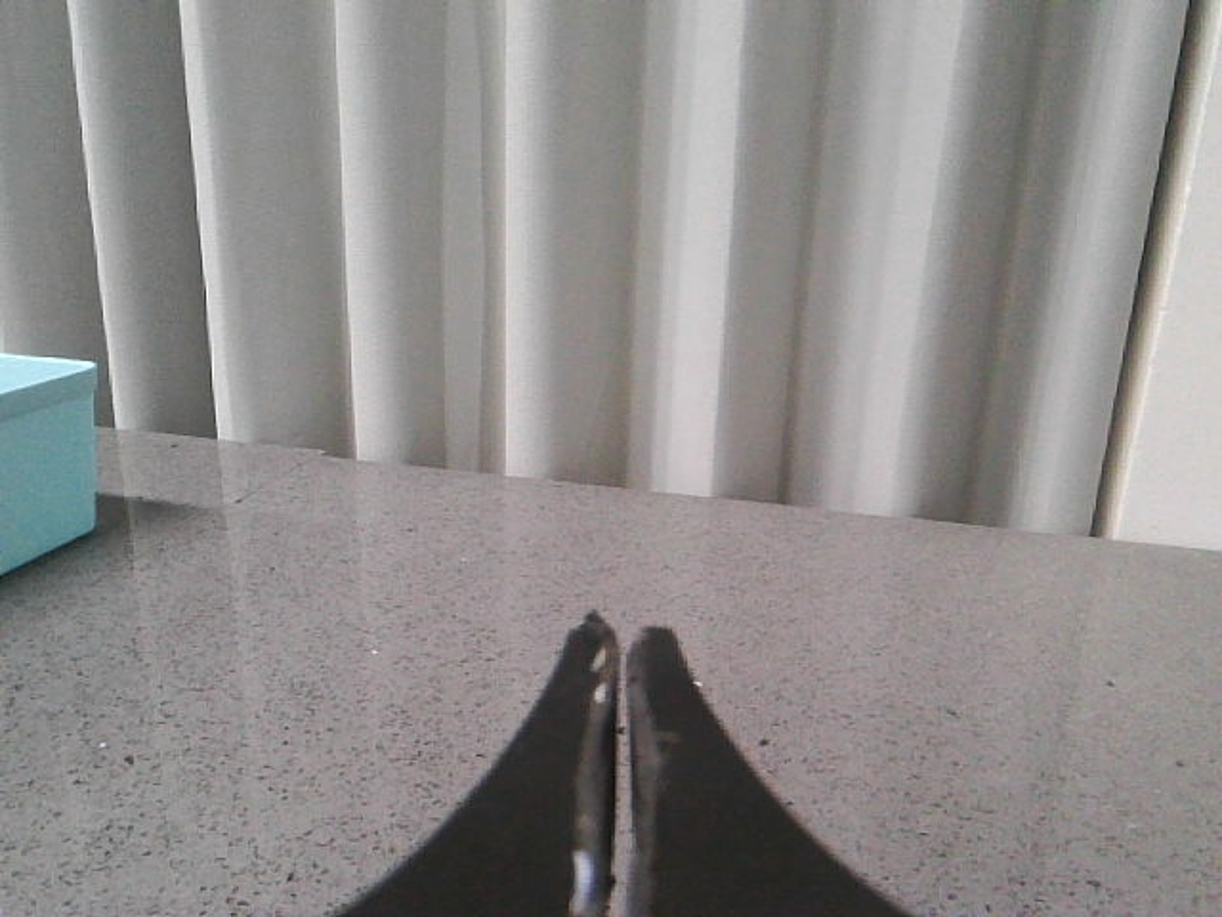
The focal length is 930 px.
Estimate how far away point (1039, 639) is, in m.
0.490
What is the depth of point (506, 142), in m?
0.651
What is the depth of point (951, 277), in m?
0.612
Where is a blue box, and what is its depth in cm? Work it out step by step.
Location: (48, 463)
Edge pixels: (48, 360), (48, 549)
Apparent size = 549 − 360 = 189 px
Physical size ≈ 11.4 cm
Distance = focal length × physical size ÷ apparent size = 930 × 11.4 ÷ 189 = 56.1 cm
